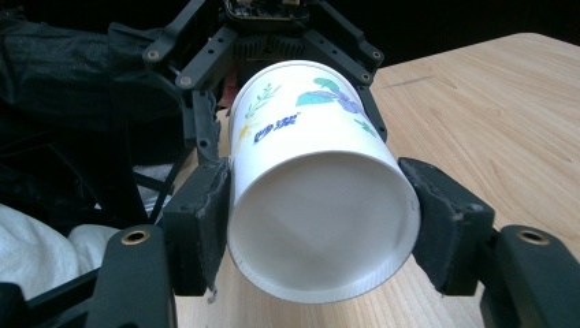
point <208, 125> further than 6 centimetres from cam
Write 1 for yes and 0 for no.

1

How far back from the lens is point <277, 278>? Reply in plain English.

From the lens, point <277, 278> is about 8.5 centimetres away.

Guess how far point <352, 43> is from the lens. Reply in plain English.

From the lens, point <352, 43> is about 18.5 centimetres away.

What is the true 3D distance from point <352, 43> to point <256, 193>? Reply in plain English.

The actual distance between point <352, 43> and point <256, 193> is close to 14.5 centimetres.

